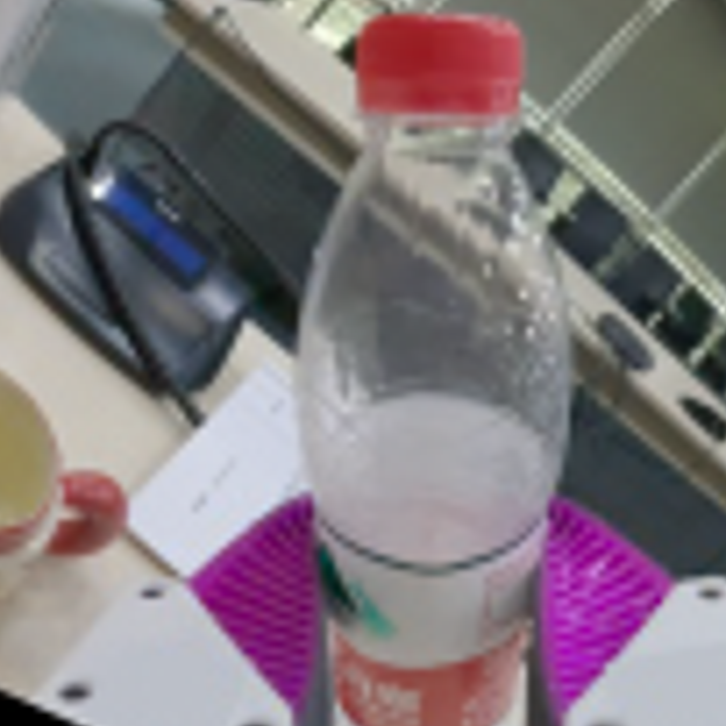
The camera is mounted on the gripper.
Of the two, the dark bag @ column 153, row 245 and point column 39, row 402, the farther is the dark bag @ column 153, row 245.
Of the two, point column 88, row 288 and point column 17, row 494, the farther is point column 88, row 288.
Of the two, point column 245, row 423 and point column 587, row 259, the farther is point column 587, row 259.
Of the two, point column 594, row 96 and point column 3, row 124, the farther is point column 594, row 96.
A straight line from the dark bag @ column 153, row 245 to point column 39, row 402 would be sixteen centimetres long.
